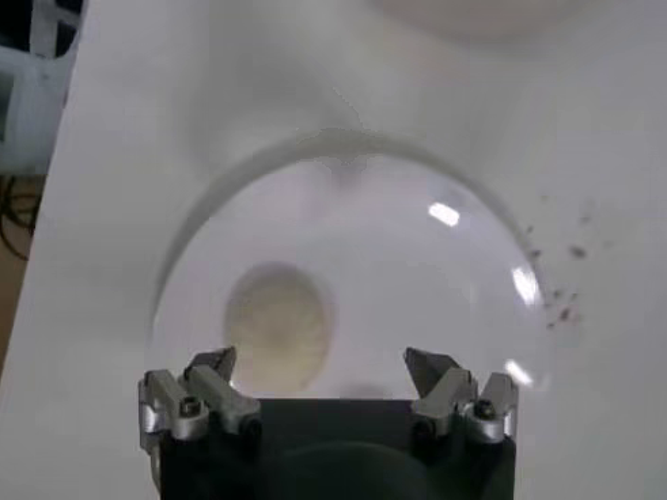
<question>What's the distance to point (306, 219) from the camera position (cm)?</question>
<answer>34.9</answer>
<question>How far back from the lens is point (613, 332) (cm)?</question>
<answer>41.5</answer>
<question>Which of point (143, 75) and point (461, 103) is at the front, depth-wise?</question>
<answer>point (143, 75)</answer>
